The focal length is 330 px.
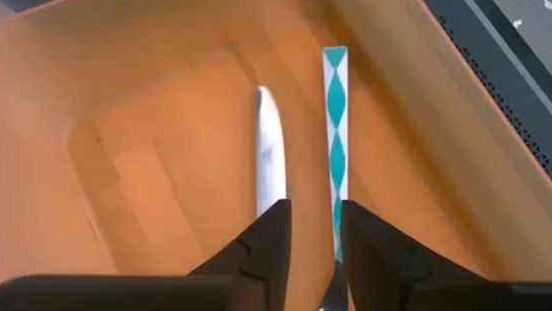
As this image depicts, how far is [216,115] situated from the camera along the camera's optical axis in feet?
0.62

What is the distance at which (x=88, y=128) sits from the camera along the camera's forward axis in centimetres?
18.3

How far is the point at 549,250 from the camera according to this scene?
0.427 feet

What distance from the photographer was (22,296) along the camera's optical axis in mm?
35

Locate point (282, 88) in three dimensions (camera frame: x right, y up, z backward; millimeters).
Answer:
(4, 39, -193)

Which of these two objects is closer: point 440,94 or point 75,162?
point 440,94

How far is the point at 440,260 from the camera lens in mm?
65

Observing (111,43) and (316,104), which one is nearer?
(111,43)

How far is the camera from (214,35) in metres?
0.18

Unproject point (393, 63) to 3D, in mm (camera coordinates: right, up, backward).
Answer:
(62, 48, -169)

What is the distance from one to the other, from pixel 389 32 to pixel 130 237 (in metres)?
0.17

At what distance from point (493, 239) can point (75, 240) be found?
0.691ft

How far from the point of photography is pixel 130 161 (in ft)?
0.59

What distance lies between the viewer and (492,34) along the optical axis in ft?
1.31

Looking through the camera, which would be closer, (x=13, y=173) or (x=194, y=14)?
(x=13, y=173)

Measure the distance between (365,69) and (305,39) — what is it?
4.1 centimetres

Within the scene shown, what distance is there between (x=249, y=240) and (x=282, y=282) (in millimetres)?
15

